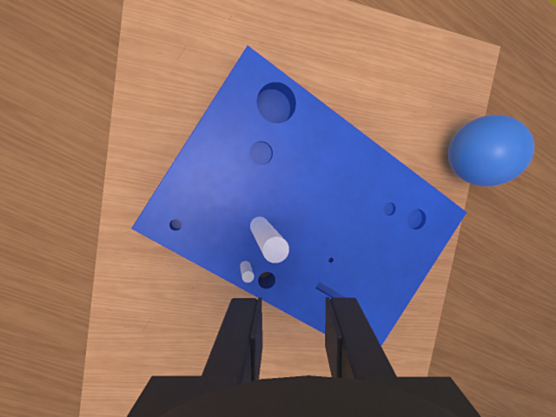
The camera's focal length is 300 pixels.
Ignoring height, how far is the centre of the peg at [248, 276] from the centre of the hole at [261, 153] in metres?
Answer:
0.08
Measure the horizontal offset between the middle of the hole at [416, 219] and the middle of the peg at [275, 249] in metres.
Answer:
0.13
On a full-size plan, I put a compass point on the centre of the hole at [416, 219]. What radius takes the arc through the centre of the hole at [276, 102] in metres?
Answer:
0.14
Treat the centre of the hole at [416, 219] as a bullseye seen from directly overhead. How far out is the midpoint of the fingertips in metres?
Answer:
0.13
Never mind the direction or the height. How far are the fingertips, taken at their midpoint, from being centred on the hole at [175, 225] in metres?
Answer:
0.07
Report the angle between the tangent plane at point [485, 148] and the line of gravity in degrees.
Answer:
40
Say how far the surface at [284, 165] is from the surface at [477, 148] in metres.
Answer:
0.15
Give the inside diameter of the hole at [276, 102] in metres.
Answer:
0.03
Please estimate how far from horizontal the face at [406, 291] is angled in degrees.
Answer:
0
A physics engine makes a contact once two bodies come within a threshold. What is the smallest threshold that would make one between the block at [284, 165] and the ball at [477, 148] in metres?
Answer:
0.02
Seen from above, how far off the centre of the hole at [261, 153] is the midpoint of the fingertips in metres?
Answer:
0.08
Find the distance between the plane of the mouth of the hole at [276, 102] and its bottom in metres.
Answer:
0.02
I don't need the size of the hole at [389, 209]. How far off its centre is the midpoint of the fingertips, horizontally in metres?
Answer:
0.11
